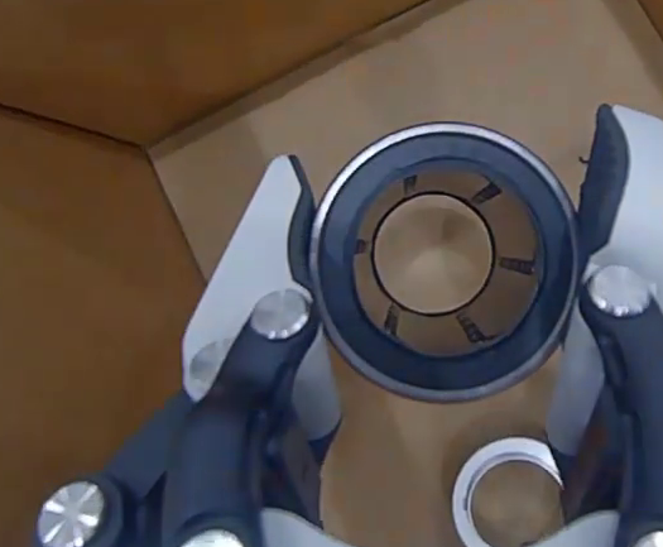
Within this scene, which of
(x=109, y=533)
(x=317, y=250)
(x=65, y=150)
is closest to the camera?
(x=109, y=533)

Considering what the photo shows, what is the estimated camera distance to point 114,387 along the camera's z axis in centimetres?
19.6

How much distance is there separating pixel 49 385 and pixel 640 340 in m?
0.149

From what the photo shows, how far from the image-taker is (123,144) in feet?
0.845

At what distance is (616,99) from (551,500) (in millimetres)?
164

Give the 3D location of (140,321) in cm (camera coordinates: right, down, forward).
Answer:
(-6.3, 1.5, 22.1)

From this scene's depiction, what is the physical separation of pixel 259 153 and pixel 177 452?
0.194 meters

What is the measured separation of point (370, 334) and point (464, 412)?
15.7cm

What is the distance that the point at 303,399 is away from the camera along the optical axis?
9.8cm

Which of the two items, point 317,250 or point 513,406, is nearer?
point 317,250

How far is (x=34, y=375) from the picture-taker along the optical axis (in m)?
0.170

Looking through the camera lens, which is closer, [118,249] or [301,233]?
[301,233]

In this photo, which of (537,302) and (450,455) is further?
(450,455)

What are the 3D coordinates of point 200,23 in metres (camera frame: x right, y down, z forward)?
(-0.044, -0.079, 0.193)

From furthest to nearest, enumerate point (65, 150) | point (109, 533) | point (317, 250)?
1. point (65, 150)
2. point (317, 250)
3. point (109, 533)

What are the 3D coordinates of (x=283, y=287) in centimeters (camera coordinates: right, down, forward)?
(-0.8, 0.2, 10.1)

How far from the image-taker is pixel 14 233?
0.183 meters

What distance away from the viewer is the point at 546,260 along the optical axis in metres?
0.099

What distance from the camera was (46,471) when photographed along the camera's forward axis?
6.41 inches

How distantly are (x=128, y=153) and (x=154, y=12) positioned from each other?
90 millimetres

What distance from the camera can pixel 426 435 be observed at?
0.831 ft

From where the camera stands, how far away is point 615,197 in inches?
3.51

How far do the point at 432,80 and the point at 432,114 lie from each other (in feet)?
0.048
